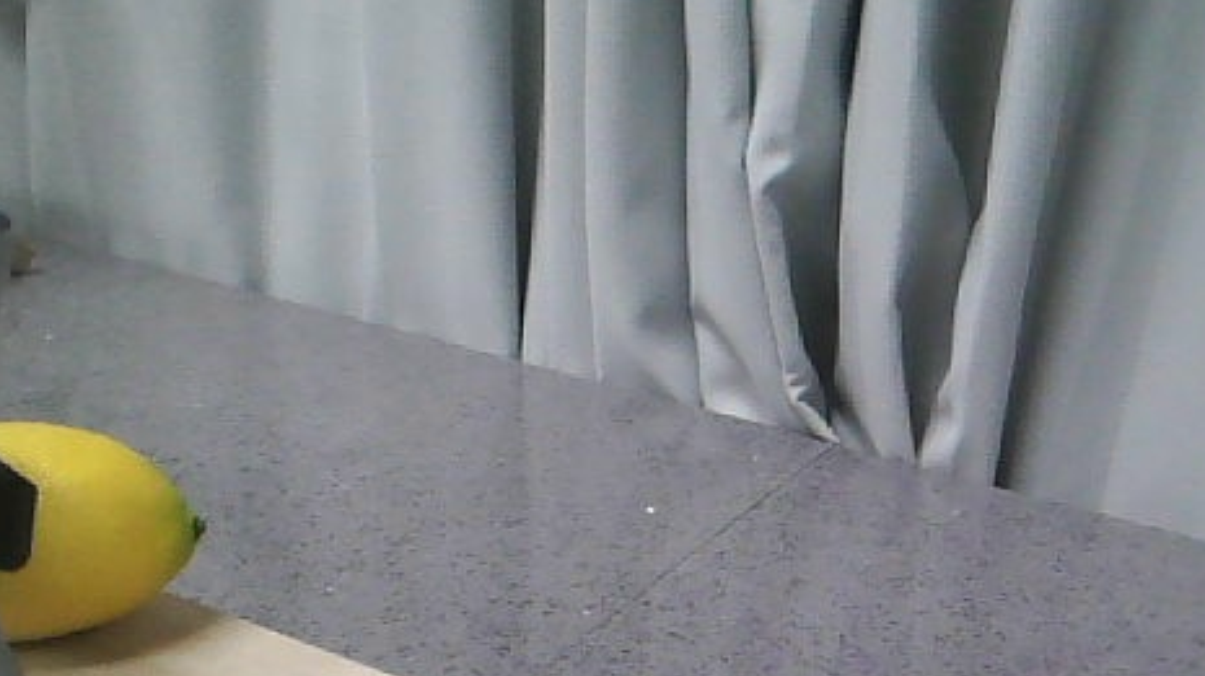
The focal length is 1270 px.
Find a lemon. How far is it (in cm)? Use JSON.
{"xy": [117, 529], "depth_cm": 36.8}
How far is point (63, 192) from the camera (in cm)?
83.6
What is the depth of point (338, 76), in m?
0.749
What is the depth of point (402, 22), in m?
0.693
